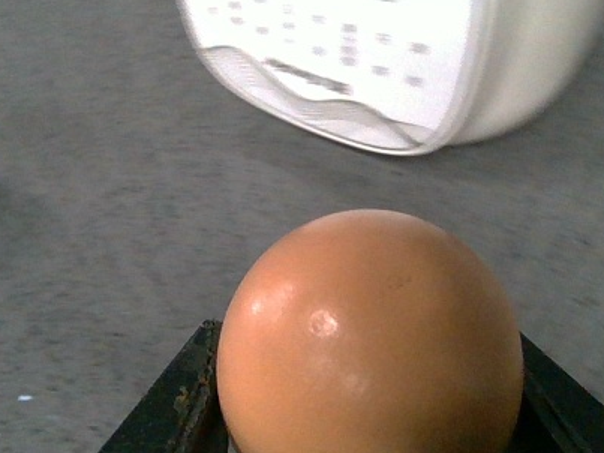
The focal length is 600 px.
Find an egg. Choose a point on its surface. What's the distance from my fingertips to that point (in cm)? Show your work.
Where the fingertips would meet: at (338, 339), depth ≈ 10.0 cm
Egg: at (372, 359), depth ≈ 7.0 cm
Ahead = object depth - fingertip depth = 7.0 - 10.0 = -3.0 cm
Right of the fingertips ≈ 0.2 cm
Down from the fingertips ≈ -0.5 cm
Distance = sqrt(ahead^2 + right^2 + down^2) = sqrt((-3.0)^2 + 0.2^2 + (-0.5)^2) = 3.0 cm
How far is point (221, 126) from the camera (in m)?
0.338
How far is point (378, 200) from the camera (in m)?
0.294
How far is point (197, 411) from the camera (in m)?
0.077
